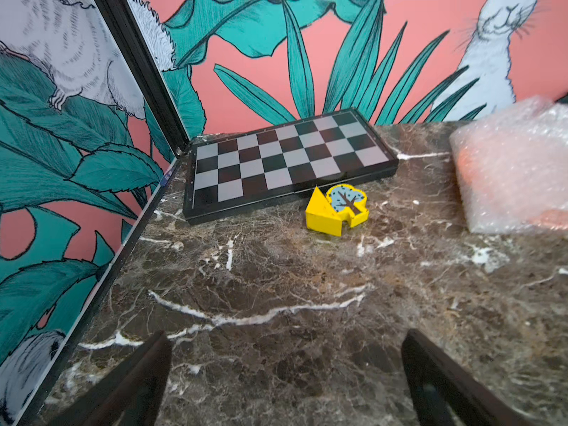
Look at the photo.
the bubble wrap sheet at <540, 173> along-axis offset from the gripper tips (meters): 0.17
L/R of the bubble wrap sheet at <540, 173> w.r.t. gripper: right
